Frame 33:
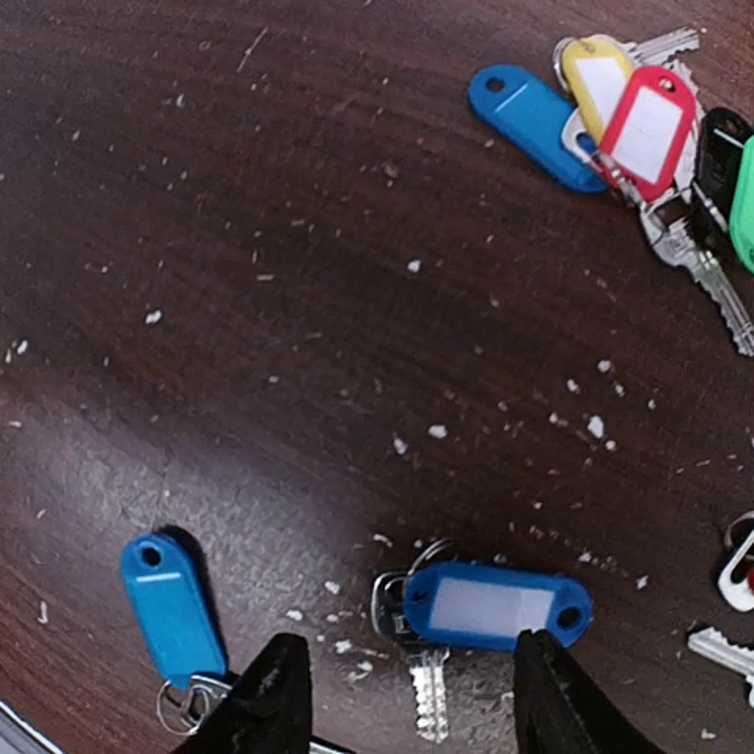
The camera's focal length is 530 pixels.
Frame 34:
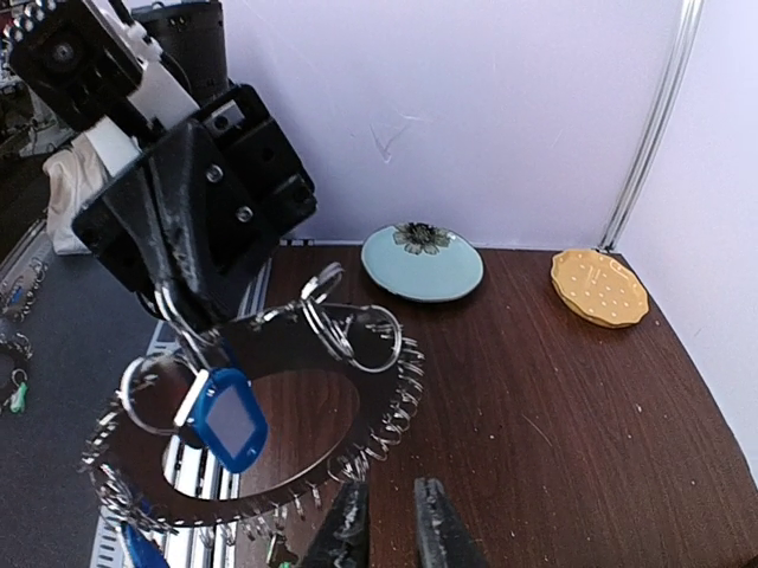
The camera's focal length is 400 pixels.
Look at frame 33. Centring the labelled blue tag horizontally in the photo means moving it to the left.
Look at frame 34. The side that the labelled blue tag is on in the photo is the left.
